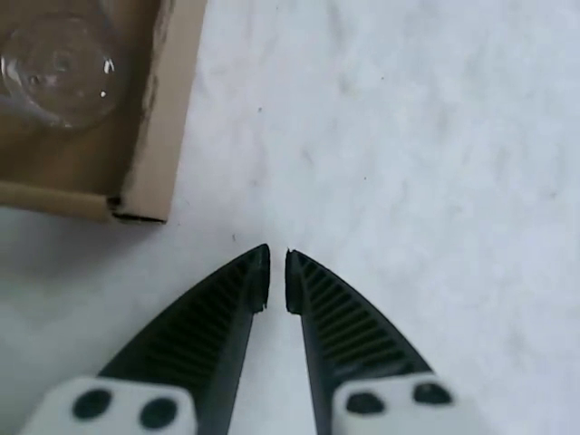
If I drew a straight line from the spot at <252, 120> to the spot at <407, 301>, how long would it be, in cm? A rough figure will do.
8

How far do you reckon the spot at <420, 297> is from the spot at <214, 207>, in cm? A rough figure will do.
8

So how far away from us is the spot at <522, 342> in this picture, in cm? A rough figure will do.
14

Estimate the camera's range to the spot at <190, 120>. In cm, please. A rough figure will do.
14

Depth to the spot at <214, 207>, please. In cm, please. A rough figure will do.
14

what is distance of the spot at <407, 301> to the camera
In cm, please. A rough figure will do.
14

